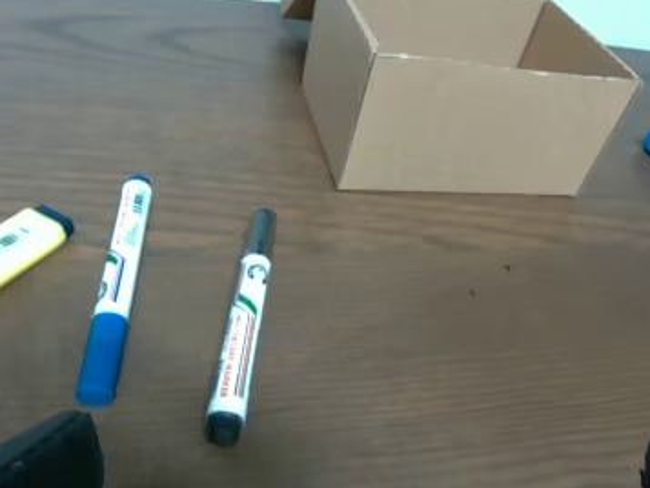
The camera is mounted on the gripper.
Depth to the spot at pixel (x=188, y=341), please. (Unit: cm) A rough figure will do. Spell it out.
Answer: twenty-eight centimetres
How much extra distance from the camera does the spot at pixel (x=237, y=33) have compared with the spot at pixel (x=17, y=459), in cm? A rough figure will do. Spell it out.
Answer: forty-four centimetres
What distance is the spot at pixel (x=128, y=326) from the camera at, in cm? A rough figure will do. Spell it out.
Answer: twenty-eight centimetres
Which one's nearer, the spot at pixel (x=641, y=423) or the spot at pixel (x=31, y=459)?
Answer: the spot at pixel (x=31, y=459)
